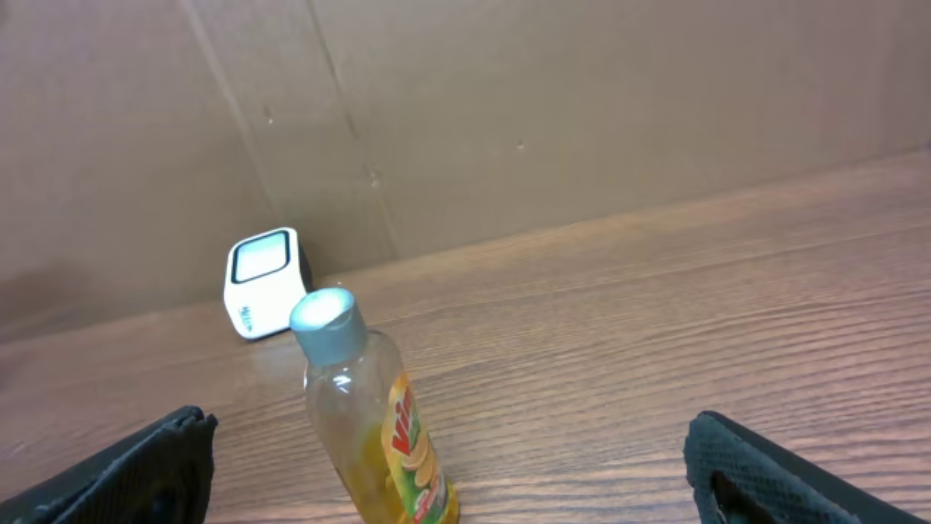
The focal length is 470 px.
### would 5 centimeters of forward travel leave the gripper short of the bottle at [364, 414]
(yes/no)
yes

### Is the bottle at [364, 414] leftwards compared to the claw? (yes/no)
yes

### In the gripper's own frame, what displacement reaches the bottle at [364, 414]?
left: 4.6 centimeters / down: 8.6 centimeters / forward: 9.9 centimeters

